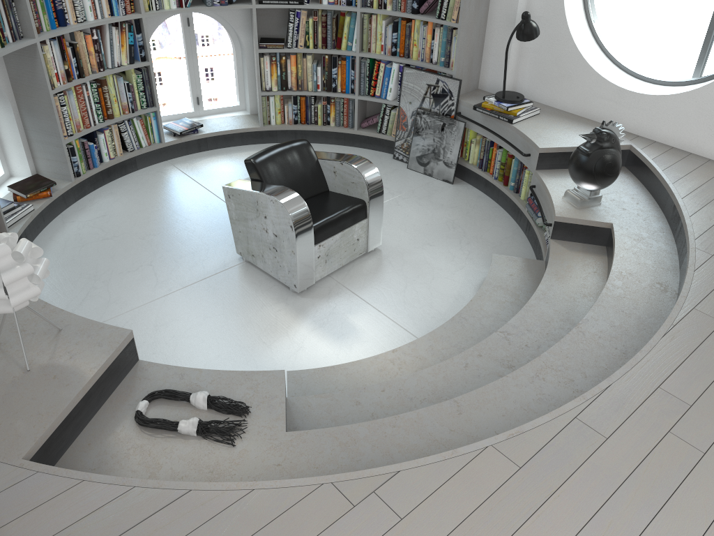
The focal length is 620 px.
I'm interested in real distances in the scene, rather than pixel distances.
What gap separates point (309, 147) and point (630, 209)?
2189 mm

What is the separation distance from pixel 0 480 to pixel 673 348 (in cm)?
262

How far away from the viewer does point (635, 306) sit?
125 inches

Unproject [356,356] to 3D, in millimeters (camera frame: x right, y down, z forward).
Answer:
(-2, 618, 3554)

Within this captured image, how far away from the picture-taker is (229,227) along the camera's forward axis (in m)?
4.71

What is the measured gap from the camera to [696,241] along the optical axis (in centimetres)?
338

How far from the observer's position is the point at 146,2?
196 inches

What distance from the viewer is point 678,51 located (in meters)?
21.0

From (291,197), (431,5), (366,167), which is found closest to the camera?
(291,197)

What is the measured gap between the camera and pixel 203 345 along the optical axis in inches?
142

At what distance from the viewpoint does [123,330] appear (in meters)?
2.66

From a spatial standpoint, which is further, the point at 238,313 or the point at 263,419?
the point at 238,313

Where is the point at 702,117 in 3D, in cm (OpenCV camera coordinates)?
(236, -90, 423)

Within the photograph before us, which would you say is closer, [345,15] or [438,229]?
[438,229]

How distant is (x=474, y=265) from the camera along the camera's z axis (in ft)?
14.3

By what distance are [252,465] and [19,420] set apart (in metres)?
0.86

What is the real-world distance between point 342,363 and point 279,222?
95cm

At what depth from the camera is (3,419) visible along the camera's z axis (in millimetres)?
2243

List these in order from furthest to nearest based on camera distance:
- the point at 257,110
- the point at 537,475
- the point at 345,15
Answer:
1. the point at 257,110
2. the point at 345,15
3. the point at 537,475

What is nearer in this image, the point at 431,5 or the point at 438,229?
the point at 438,229

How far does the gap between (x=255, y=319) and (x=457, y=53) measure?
9.05 feet

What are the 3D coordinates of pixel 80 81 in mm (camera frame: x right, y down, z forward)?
(-2113, -1284, 4724)

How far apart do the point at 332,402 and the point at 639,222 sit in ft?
7.66
